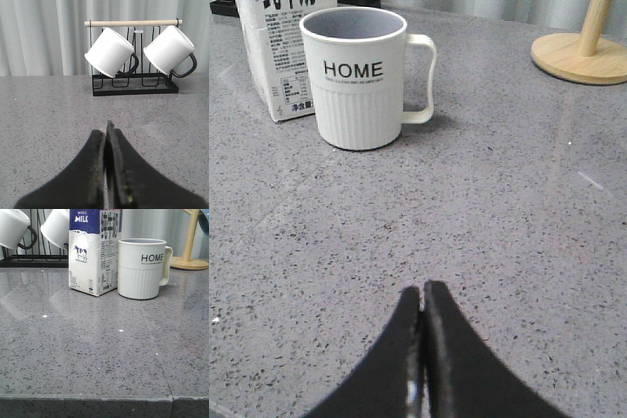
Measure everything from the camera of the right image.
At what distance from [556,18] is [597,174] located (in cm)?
36.1

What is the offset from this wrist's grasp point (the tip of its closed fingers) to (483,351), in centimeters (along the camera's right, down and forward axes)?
(1.0, -0.3, -3.7)

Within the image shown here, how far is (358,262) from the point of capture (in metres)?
0.264

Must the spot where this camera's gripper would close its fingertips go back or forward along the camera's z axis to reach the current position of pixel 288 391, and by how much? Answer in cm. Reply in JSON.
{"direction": "forward", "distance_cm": 8.6}

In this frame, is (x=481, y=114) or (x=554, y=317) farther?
(x=481, y=114)

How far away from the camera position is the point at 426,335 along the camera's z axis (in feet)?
0.303

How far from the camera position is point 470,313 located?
0.236m

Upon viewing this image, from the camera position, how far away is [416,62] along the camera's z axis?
50.3 centimetres

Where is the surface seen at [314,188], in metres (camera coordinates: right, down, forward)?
(-0.078, -0.015, 0.323)

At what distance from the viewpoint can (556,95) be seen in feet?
1.471

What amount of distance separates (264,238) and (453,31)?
0.450 meters

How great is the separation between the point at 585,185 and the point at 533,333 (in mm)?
148

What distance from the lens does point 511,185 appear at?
32.9 cm

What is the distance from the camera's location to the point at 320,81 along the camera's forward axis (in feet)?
1.045

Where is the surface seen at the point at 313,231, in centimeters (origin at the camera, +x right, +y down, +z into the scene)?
(-6.9, 1.5, 28.6)

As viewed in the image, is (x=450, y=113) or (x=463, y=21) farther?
(x=463, y=21)

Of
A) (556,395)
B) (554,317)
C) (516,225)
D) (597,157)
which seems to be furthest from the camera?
(597,157)

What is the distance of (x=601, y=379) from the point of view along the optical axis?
0.209 m

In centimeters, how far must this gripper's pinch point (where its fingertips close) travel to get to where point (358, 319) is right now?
12.4

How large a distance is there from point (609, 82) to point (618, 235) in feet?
0.786

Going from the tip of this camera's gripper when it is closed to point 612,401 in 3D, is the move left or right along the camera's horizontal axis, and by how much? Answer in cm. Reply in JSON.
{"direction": "right", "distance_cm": 8.8}

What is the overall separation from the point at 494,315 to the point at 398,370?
0.170 m

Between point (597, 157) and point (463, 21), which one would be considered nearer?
point (597, 157)

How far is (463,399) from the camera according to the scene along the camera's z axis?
6.6 cm

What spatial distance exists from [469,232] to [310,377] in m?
0.132

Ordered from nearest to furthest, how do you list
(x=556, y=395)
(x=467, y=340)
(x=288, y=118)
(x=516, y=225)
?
(x=467, y=340)
(x=556, y=395)
(x=516, y=225)
(x=288, y=118)

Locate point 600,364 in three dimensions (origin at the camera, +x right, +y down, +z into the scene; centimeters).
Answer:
(9.1, 7.7, 21.5)
